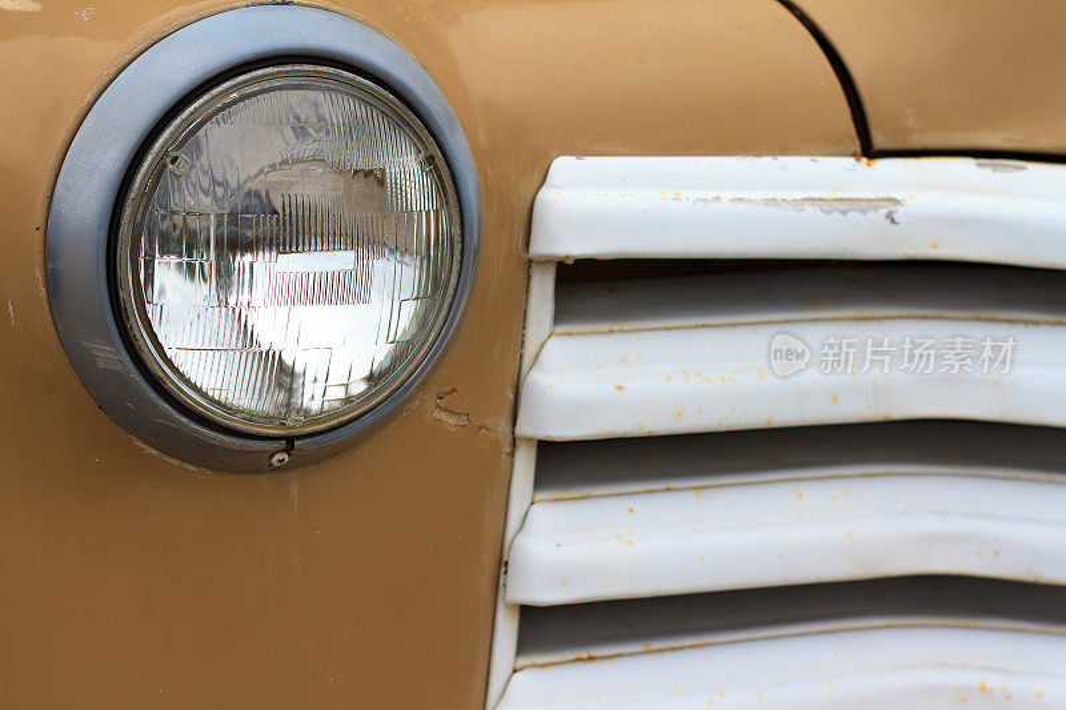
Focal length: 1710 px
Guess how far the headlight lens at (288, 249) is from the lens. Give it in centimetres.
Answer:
79.3 centimetres, roughly.
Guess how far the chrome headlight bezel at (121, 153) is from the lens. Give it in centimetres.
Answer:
76.9 centimetres, roughly.
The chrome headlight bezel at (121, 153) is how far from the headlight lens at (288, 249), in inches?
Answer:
Estimated: 3.4 inches.
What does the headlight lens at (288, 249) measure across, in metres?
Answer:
Roughly 0.173 metres.
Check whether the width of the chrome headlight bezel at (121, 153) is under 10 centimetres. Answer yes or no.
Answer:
no
